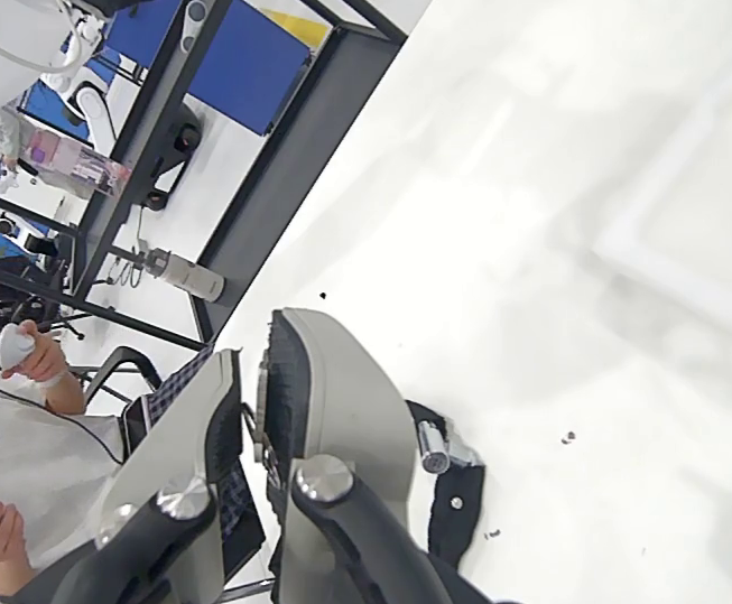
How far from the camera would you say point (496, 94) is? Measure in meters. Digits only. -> 0.526
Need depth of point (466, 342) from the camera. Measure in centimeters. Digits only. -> 44.3
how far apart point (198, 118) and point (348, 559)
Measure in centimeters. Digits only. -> 406.5
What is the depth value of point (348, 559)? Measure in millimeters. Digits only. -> 74
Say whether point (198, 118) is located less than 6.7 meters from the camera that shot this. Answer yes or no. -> Yes
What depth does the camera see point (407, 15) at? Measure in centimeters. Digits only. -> 197.1
